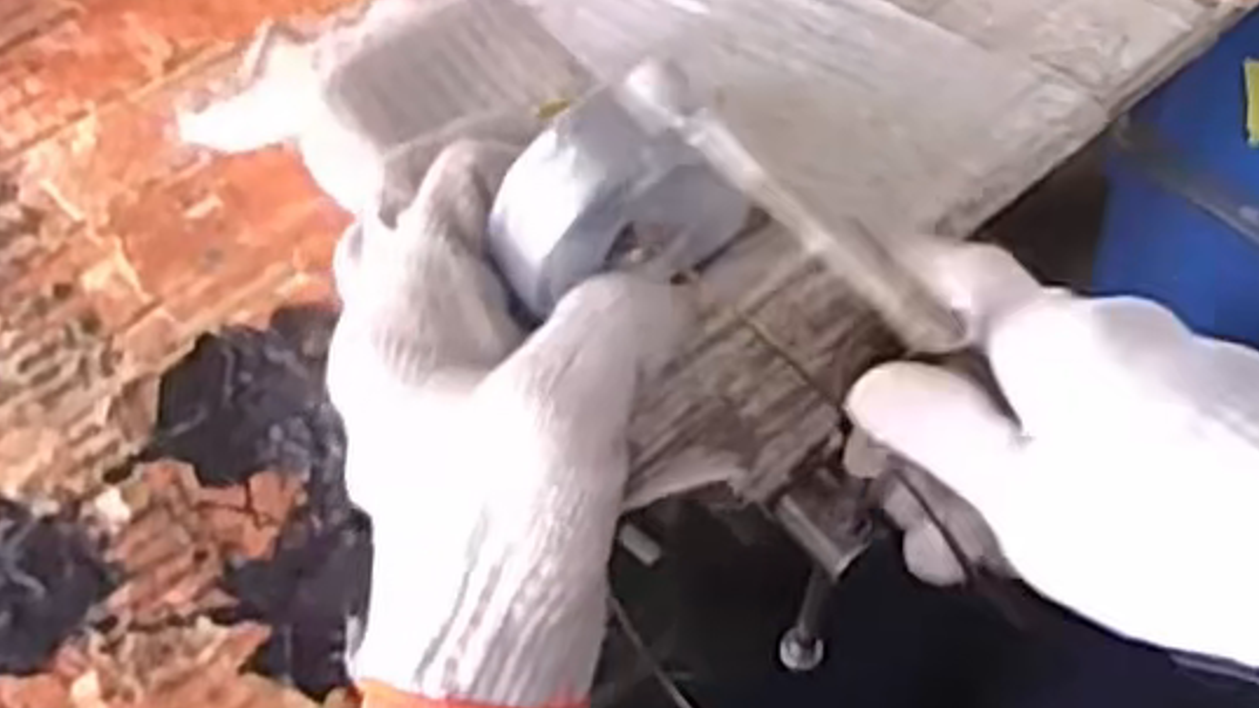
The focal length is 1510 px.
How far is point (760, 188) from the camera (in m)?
0.353
